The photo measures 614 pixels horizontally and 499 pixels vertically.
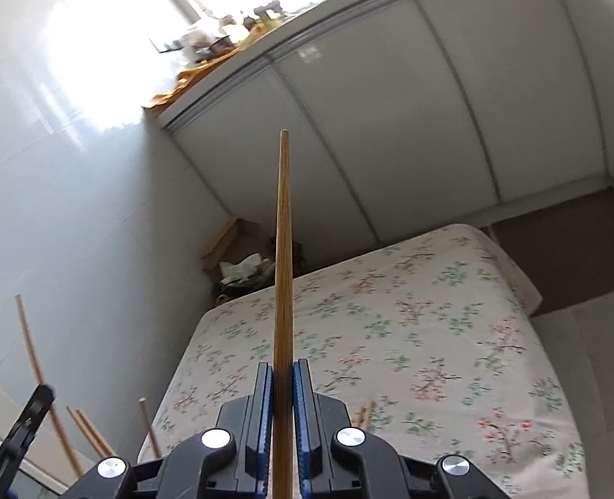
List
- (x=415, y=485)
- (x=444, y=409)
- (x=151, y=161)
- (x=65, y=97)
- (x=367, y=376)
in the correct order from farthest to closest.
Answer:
(x=151, y=161), (x=65, y=97), (x=367, y=376), (x=444, y=409), (x=415, y=485)

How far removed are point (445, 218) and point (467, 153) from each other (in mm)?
213

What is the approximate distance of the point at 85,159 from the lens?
67.1cm

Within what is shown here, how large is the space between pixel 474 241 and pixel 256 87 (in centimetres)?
67.8

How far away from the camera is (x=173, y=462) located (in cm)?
6.2

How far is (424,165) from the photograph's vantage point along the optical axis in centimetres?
86.7

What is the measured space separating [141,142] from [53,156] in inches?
11.61

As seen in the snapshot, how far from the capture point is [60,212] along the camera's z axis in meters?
0.581

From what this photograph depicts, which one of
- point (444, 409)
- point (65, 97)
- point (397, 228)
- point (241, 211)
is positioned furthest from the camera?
point (241, 211)

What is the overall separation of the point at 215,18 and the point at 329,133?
921 mm

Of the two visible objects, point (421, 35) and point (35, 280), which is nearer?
point (35, 280)

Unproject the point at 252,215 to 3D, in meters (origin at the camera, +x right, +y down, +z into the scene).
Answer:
(-0.176, -0.113, 1.086)

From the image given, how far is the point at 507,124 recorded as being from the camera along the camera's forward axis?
738mm

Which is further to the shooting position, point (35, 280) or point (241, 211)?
point (241, 211)

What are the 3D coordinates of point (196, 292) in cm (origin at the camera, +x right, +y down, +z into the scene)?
(-29.9, 11.3, 87.3)

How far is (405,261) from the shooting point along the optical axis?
511 mm

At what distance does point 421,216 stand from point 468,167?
0.686 ft

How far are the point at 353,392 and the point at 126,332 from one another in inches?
20.68

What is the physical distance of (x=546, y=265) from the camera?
719mm

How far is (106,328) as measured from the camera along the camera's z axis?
0.603 meters

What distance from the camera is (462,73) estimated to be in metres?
0.699

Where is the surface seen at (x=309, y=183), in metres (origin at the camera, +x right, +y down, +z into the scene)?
(0.009, -0.195, 0.975)
